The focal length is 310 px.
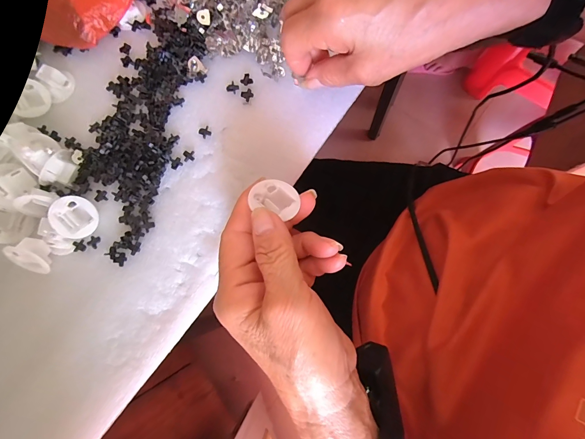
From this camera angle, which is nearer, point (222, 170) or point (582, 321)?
point (582, 321)

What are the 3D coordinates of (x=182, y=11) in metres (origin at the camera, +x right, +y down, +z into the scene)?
(-0.098, -0.186, 0.279)

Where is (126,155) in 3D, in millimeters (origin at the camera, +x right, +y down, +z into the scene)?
(-137, -53, 257)

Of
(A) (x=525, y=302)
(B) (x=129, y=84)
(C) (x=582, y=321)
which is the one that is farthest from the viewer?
(B) (x=129, y=84)

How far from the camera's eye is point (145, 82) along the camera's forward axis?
0.898 ft

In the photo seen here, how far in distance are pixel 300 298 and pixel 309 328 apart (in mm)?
15

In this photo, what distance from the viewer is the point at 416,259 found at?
0.282m

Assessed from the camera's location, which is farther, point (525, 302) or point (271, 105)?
point (271, 105)

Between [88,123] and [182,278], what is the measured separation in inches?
6.34

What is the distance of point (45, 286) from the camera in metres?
0.247

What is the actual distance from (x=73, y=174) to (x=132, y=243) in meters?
0.078

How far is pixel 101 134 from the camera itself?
0.268m

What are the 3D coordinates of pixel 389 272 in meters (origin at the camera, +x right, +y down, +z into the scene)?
(0.092, 0.050, 0.295)

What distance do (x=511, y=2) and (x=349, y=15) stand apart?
87 millimetres

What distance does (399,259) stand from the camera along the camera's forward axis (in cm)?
29.3

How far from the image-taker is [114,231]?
0.249 metres

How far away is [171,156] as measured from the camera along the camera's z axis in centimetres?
26.0

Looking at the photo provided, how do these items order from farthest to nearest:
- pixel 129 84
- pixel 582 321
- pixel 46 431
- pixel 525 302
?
pixel 129 84, pixel 46 431, pixel 525 302, pixel 582 321

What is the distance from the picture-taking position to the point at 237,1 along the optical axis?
272 millimetres

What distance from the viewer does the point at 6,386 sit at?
23.3 centimetres

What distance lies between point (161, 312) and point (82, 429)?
0.095m

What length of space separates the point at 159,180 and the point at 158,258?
64 mm
